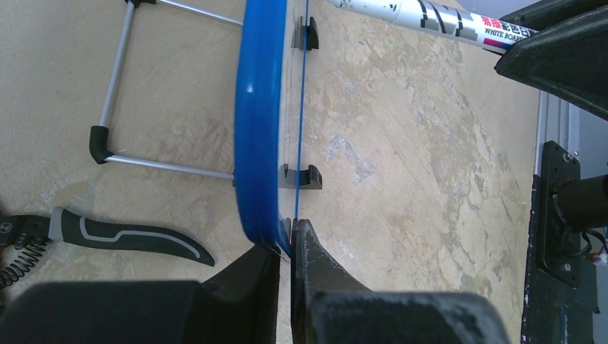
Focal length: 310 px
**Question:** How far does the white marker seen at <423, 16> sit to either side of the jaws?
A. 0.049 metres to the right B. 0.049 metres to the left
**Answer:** A

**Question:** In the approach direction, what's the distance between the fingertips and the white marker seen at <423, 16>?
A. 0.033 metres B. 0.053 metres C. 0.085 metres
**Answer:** A

